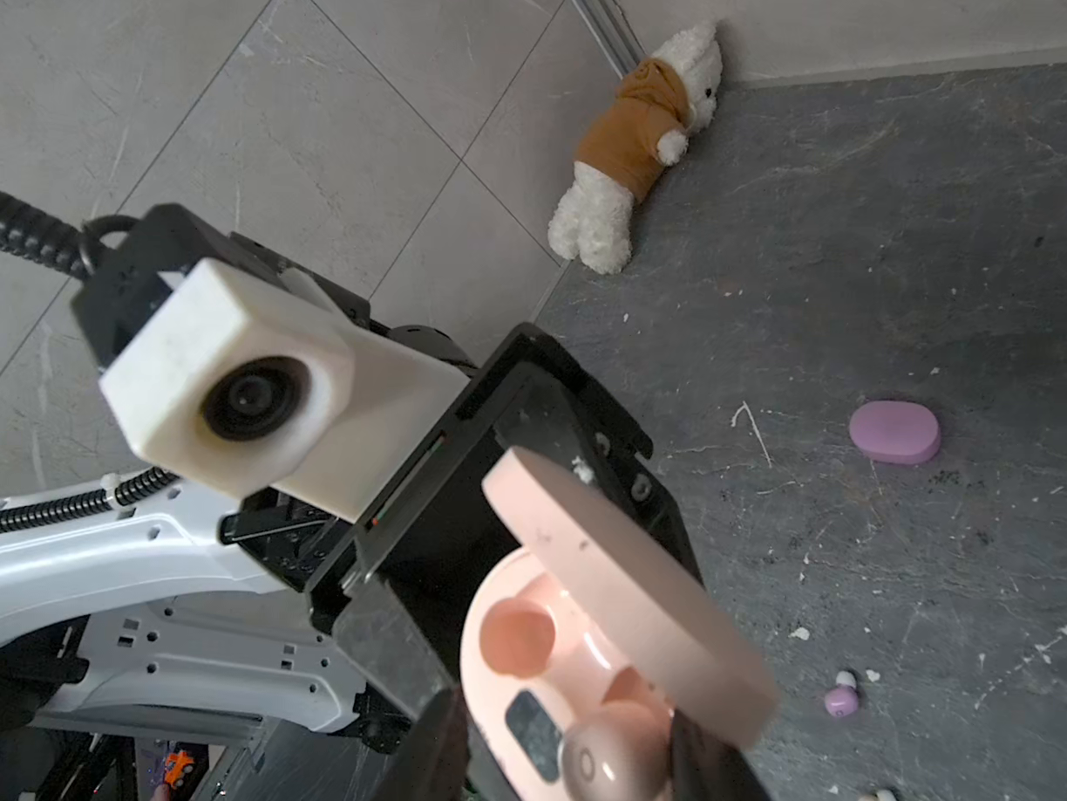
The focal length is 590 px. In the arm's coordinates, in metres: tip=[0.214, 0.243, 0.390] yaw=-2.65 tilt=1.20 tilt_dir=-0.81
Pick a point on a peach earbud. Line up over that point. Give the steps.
Peach earbud: pixel (615, 750)
Going straight down, the gripper lands at: (594, 722)
Error right in the image ≈ 0.003 m
Error up in the image ≈ -0.004 m
Image right, in the arm's axes = (cos(yaw), sin(yaw)) = (cos(-2.65), sin(-2.65)) = (-0.882, -0.472)
Image up, in the arm's axes = (-sin(yaw), cos(yaw)) = (0.472, -0.882)
Move = error right × image right + error up × image up = 0.003 × (-0.882, -0.472) + (-0.004) × (0.472, -0.882) = (-0.005, 0.002) m
Target = tip + move = (0.214, 0.243) + (-0.005, 0.002) = (0.209, 0.245) m
Length of the move = √((-0.005)² + 0.002²) = 0.005 m
Already lined up (within 0.02 m)? 0.005 < 0.02, so yes
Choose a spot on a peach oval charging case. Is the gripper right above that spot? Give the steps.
Peach oval charging case: pixel (568, 646)
Going straight down, the gripper lands at: (594, 722)
Error right in the image ≈ -0.008 m
Error up in the image ≈ 0.013 m
Image right, in the arm's axes = (cos(yaw), sin(yaw)) = (cos(-2.65), sin(-2.65)) = (-0.882, -0.472)
Image up, in the arm's axes = (-sin(yaw), cos(yaw)) = (0.472, -0.882)
Move = error right × image right + error up × image up = -0.008 × (-0.882, -0.472) + 0.013 × (0.472, -0.882) = (0.013, -0.008) m
Target = tip + move = (0.214, 0.243) + (0.013, -0.008) = (0.227, 0.235) m
Length of the move = √(0.013² + (-0.008)²) = 0.015 m
Lined up (within 0.02 m)? 0.015 < 0.02, so yes
